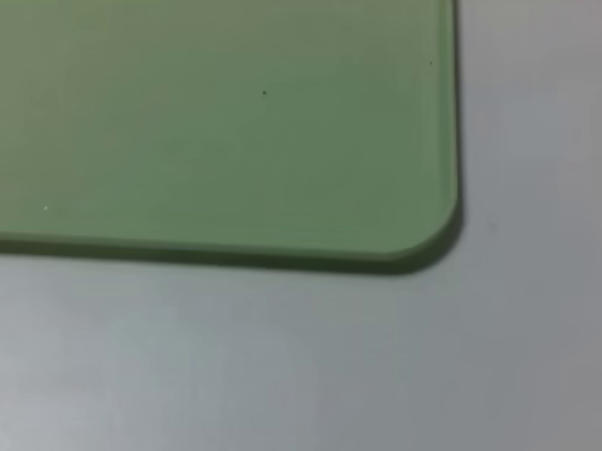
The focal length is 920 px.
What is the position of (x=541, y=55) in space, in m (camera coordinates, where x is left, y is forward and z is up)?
(-0.109, 0.429, 0.077)

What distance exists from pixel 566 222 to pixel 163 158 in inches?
6.73

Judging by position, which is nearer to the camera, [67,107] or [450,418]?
[450,418]

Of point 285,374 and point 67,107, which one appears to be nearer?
point 285,374

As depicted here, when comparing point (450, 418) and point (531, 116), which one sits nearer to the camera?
point (450, 418)

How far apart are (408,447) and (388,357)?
3.6 centimetres

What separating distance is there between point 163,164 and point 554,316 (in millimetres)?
173

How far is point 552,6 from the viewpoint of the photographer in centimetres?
44.3

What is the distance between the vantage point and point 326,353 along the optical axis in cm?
35.7

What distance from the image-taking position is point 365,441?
0.340 metres

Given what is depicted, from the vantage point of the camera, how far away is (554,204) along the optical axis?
389mm

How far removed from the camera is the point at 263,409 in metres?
0.346

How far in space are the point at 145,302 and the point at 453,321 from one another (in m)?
0.123

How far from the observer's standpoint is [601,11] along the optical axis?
1.448 feet

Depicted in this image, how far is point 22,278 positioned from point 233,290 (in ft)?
0.284

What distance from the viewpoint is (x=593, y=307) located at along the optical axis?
14.42 inches

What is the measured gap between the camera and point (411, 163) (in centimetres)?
39.6

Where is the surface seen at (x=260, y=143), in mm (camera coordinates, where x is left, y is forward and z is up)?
(17, 401, 36)

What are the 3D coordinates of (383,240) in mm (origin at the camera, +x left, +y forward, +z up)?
(-34, 378, -6)

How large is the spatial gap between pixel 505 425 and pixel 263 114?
0.168 metres

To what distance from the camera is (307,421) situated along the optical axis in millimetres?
344
